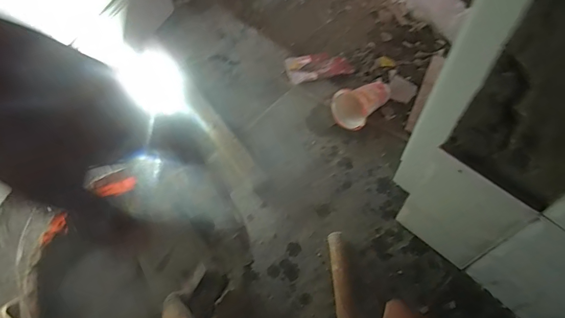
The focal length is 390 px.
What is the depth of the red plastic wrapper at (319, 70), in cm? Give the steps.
Edge pixels: (285, 72), (347, 60)
Real size ≈ 11.9 cm
Apparent size = √((347 − 285)² + (72 − 60)²) = 63 px
Distance = focal length × real size ÷ apparent size = 390 × 11.9 ÷ 63 = 73.7 cm
